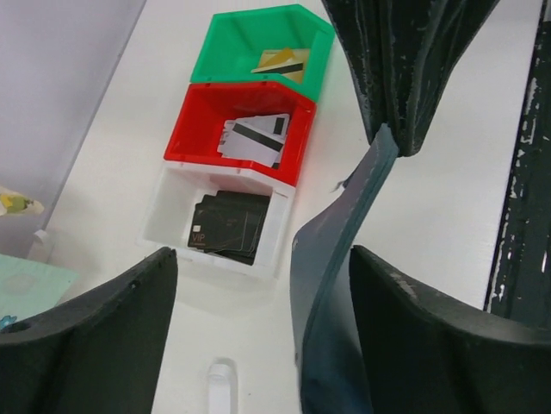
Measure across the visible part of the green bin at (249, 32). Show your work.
Physical size ≈ 18.2 cm
Edge pixels: (206, 37), (328, 56)
Size in pixels = √((328 − 206)² + (56 − 37)²) = 123 px
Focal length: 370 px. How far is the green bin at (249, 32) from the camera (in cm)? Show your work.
Depth = focal length × physical size ÷ size in pixels = 370 × 18.2 ÷ 123 = 54.7 cm
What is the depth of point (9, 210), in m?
0.47
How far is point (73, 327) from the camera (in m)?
0.07
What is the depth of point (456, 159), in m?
0.43
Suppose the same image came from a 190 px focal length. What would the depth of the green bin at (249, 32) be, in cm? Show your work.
Depth = focal length × physical size ÷ size in pixels = 190 × 18.2 ÷ 123 = 28.1 cm
